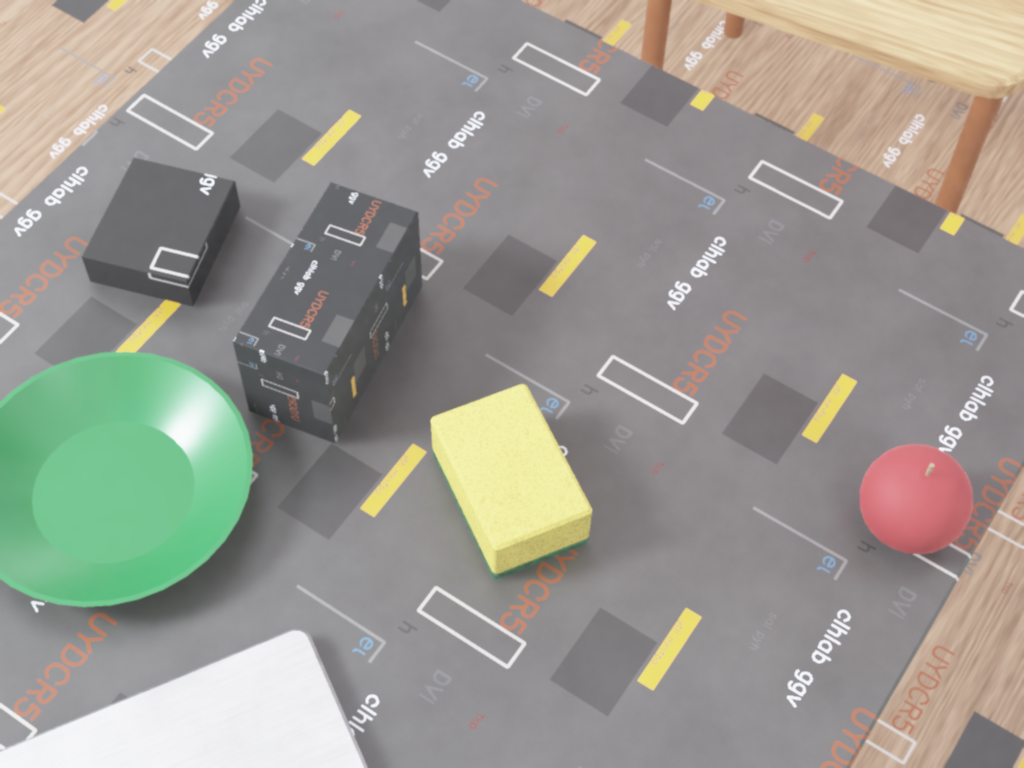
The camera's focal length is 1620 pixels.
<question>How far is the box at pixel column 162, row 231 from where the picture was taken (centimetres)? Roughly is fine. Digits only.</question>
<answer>99</answer>
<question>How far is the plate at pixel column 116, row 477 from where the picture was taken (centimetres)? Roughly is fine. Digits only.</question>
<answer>92</answer>
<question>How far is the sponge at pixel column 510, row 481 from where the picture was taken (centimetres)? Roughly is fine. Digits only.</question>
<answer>89</answer>
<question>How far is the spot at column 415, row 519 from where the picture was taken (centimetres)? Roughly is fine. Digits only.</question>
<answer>92</answer>
